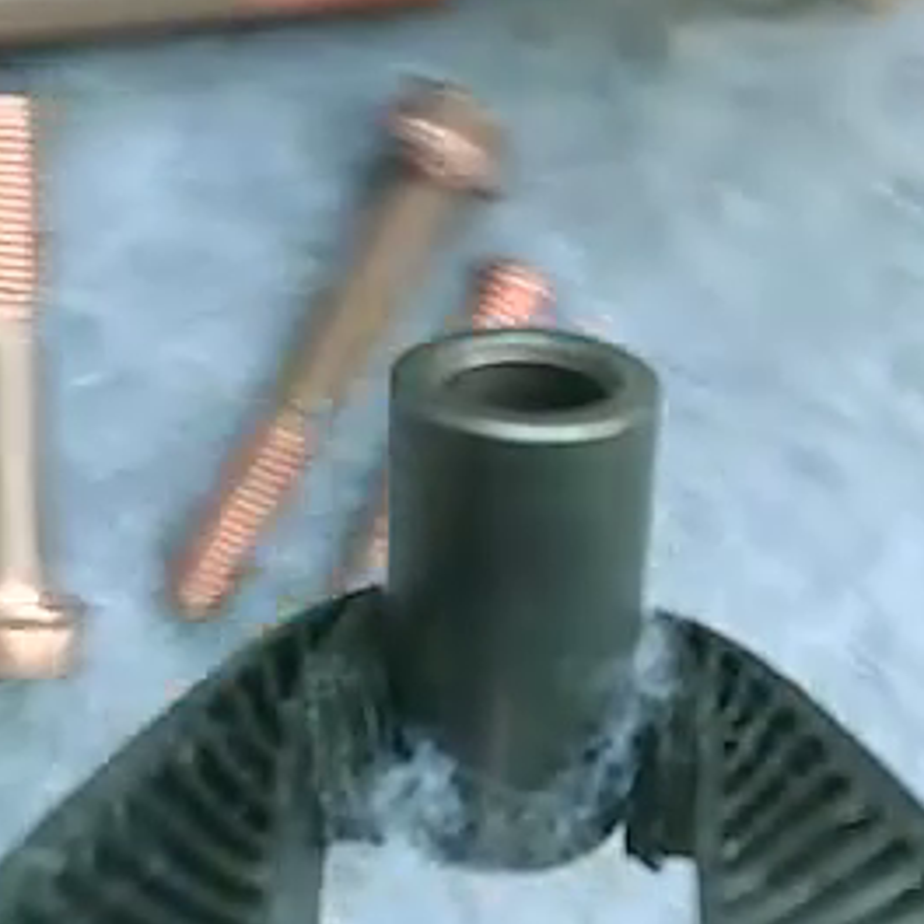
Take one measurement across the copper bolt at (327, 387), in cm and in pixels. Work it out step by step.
Real span ≈ 7.2 cm
Opposite edges: (226, 599), (468, 94)
Span in the image = √((468 − 226)² + (599 − 94)²) = 560 px
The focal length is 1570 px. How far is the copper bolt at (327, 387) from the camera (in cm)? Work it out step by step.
Distance from the camera = focal length × real span / span in the image = 1570 × 7.2 / 560 = 20.2 cm
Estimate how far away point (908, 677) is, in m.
0.216
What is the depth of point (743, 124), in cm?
21.8
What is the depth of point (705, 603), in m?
0.214
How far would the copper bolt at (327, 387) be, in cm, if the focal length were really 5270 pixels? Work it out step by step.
Distance from the camera = focal length × real span / span in the image = 5270 × 7.2 / 560 = 67.8 cm
